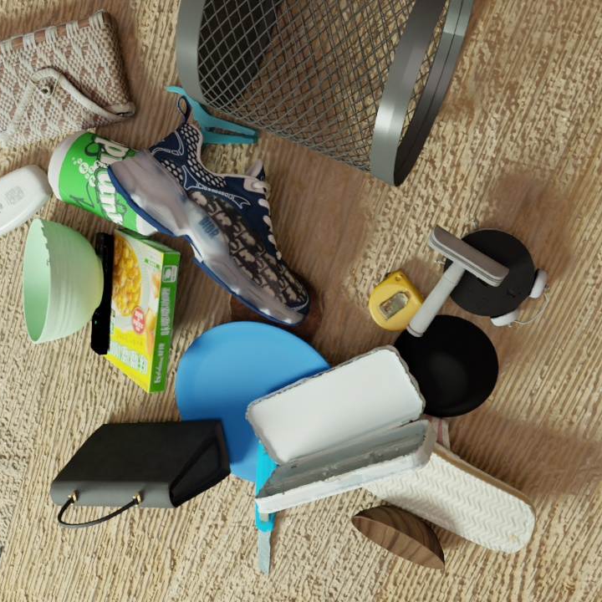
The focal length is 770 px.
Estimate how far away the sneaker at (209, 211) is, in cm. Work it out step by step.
Opposite edges: (119, 160), (304, 320)
True size parallel to the image plane: about 26.4 cm
Size in the image = sqrt((304 - 119)^2 + (320 - 160)^2) = 245 px
Depth = focal length * true size / size in the image = 770 * 26.4 / 245 = 83.0 cm
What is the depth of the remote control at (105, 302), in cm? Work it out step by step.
Opposite edges: (105, 233), (99, 355)
True size parallel to the image plane: about 15.2 cm
Size in the image = sqrt((105 - 99)^2 + (355 - 233)^2) = 122 px
Depth = focal length * true size / size in the image = 770 * 15.2 / 122 = 95.9 cm
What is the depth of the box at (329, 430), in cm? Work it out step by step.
Opposite edges: (256, 494), (435, 438)
True size parallel to the image plane: about 20.5 cm
Size in the image = sqrt((435 - 256)^2 + (494 - 438)^2) = 188 px
Depth = focal length * true size / size in the image = 770 * 20.5 / 188 = 84.0 cm
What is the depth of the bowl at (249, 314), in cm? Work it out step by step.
Opposite edges: (229, 307), (323, 307)
True size parallel to the image plane: about 11.1 cm
Size in the image = 323 - 229 = 94 px
Depth = focal length * true size / size in the image = 770 * 11.1 / 94 = 90.9 cm
